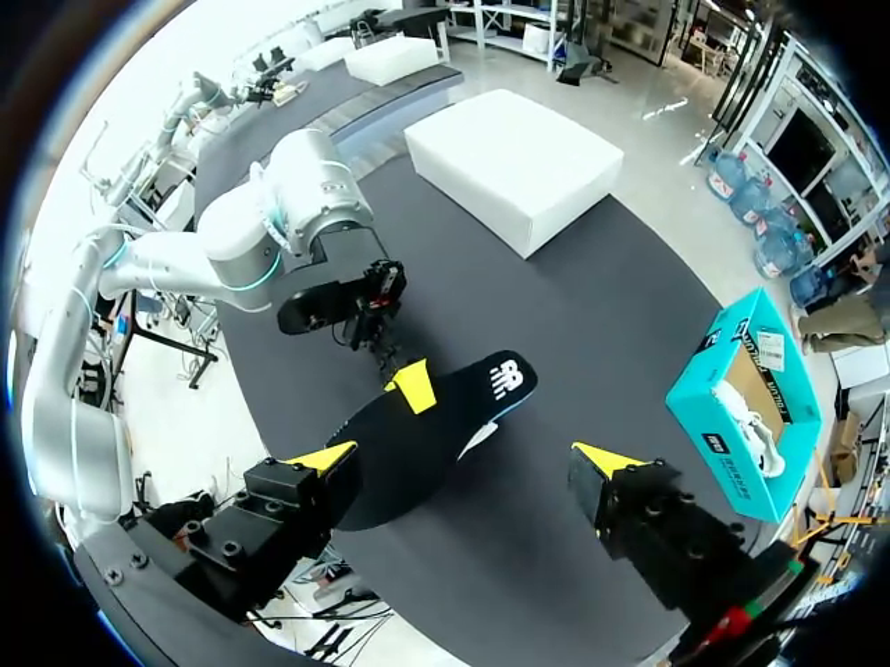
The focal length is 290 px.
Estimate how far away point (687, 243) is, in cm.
136.4
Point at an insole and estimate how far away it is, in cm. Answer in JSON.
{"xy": [424, 438], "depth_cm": 22.2}
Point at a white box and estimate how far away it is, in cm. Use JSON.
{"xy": [515, 153], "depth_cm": 46.2}
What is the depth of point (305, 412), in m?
0.52
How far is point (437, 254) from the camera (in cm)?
57.6
